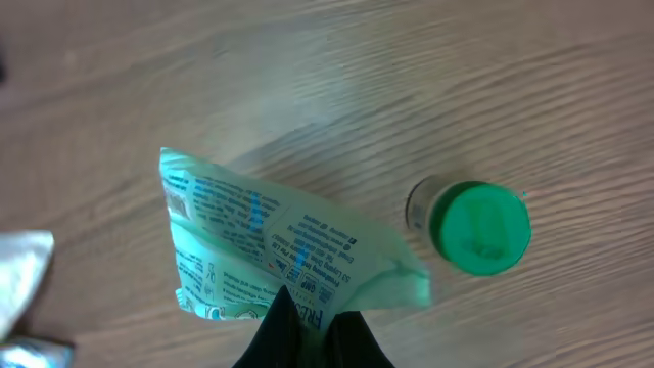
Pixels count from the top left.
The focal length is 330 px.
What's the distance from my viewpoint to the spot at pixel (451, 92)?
303 mm.
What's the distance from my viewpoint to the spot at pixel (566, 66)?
305 mm.
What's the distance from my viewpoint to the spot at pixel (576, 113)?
309 mm.
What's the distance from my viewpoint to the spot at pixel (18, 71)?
285 mm.
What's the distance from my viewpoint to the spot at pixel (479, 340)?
325 mm.
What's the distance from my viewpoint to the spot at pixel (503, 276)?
320 mm.
